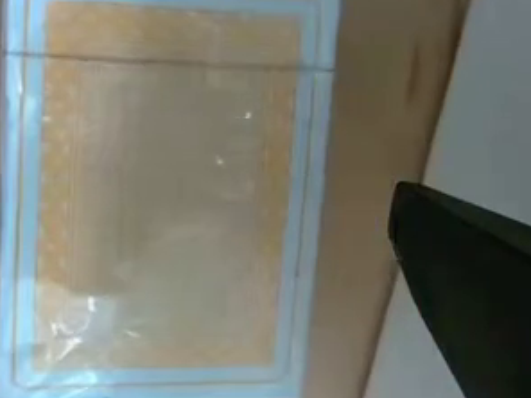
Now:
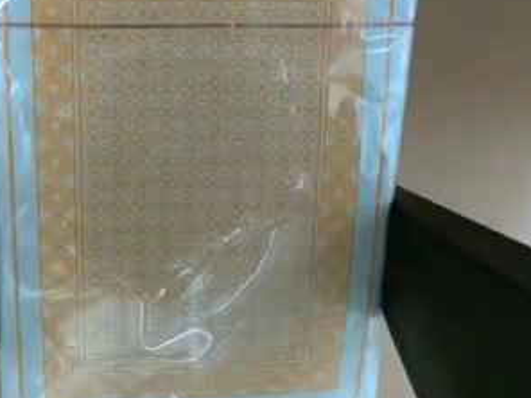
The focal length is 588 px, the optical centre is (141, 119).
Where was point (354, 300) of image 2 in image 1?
moved
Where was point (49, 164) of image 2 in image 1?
moved
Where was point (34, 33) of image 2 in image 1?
moved
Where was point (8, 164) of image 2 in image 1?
moved
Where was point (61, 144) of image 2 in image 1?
moved
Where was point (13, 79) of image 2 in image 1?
moved
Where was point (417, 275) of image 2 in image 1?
on the gripper
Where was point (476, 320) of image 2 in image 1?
on the gripper
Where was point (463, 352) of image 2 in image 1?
on the gripper
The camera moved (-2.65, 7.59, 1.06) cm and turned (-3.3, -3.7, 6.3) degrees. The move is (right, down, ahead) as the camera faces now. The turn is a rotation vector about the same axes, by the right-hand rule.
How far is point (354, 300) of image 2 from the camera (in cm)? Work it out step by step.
Match in image 1: it moved, so can't triangulate
Estimated depth ≈ 9.5 cm
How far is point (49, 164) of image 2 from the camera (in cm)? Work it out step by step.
Match in image 1: it moved, so can't triangulate
Estimated depth ≈ 8.8 cm
